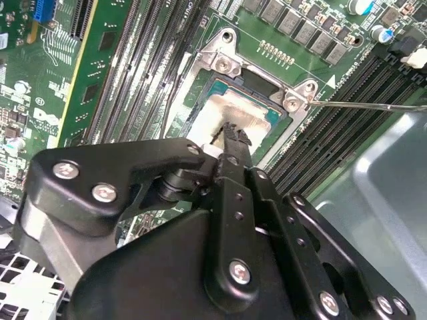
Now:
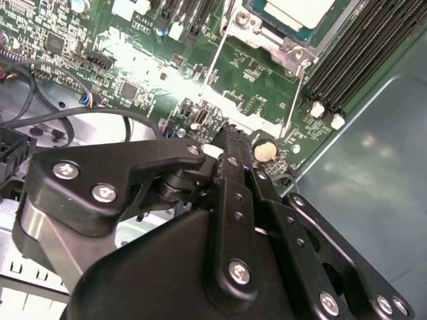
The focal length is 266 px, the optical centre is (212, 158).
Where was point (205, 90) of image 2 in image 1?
hidden
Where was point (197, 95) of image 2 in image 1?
hidden
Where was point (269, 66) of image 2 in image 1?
hidden
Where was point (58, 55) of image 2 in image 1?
[1, 178]
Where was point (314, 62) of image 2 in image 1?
hidden
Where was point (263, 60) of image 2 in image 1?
hidden
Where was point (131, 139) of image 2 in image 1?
hidden
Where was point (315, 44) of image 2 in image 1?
hidden
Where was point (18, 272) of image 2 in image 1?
out of view
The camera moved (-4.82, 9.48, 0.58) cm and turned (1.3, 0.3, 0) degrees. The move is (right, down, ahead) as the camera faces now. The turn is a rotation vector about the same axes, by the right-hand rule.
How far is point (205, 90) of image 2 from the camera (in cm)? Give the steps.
In image 1: hidden, so can't triangulate
Depth by eye ≈ 20.5 cm
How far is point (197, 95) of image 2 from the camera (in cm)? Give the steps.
In image 1: hidden, so can't triangulate
Depth by eye ≈ 20.7 cm
